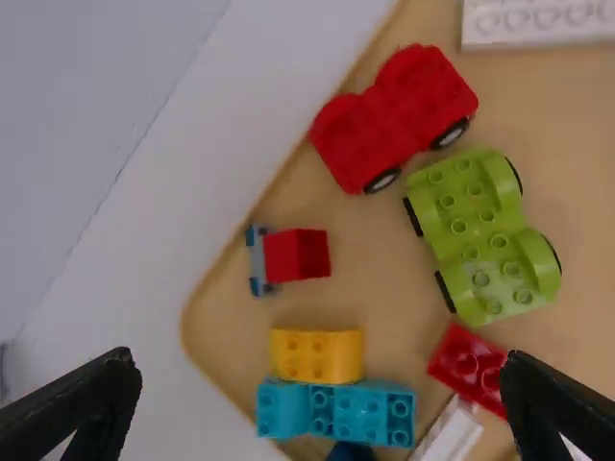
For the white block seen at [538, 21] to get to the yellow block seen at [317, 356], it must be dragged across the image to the left.
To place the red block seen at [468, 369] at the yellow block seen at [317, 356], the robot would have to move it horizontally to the left in the image.
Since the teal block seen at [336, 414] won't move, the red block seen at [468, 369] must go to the left in the image to meet it.
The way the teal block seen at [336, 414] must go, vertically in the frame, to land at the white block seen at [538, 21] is up.
